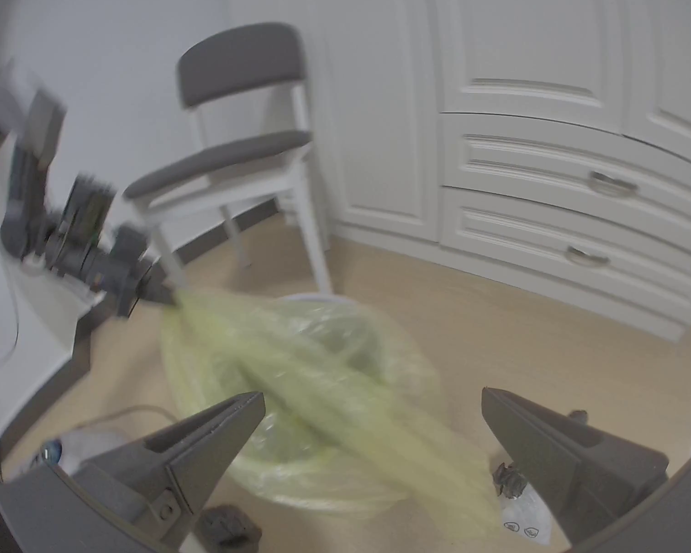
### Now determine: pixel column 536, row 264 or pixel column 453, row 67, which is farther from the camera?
Pixel column 536, row 264.

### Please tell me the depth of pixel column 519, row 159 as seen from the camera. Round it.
40 centimeters.

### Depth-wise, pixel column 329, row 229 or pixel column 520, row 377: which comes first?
Pixel column 520, row 377.

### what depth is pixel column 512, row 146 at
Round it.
40 centimeters.

